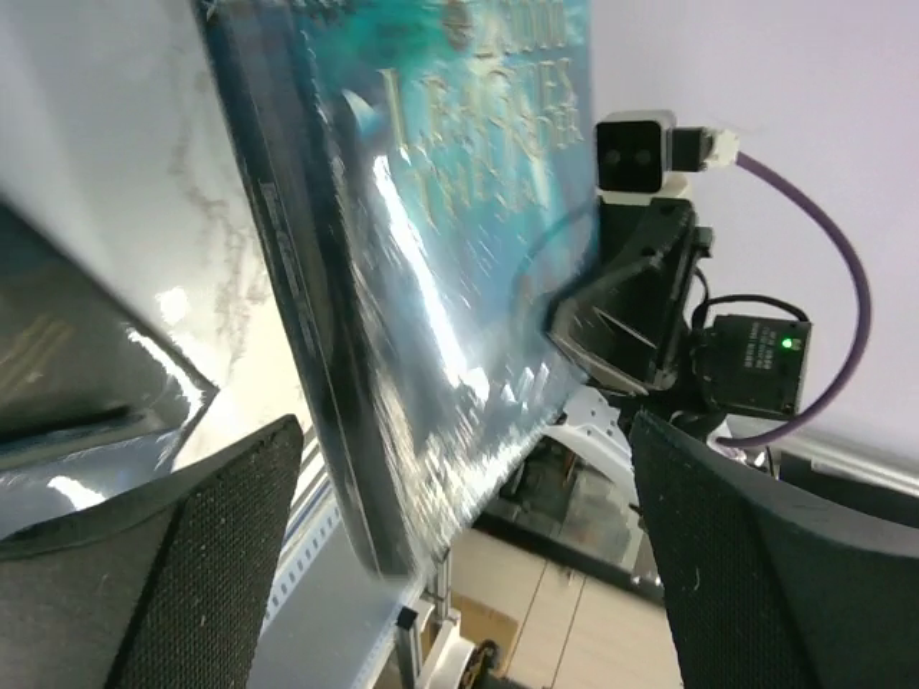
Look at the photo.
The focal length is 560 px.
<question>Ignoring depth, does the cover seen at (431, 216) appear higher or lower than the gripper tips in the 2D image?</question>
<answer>higher</answer>
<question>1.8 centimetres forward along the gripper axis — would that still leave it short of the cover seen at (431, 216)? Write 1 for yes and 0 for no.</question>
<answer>1</answer>
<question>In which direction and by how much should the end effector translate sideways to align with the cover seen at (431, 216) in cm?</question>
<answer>0.8 centimetres to the left</answer>
